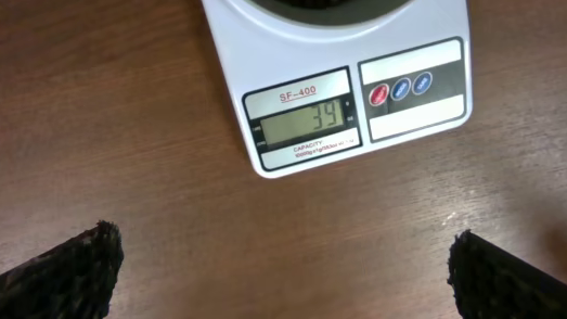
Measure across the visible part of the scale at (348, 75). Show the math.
Actual span ≈ 15.5 cm
Opposite edges: (217, 53), (469, 45)
Span in pixels = sqrt((469 - 217)^2 + (53 - 45)^2) = 252 px
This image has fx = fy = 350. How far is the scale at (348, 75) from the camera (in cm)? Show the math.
Depth = focal length * actual span / span in pixels = 350 * 15.5 / 252 = 21.5 cm
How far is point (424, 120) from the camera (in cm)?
23.5
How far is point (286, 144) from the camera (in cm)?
22.9
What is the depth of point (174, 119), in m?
0.235
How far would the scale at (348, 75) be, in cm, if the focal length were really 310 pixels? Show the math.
Depth = focal length * actual span / span in pixels = 310 * 15.5 / 252 = 19.1 cm
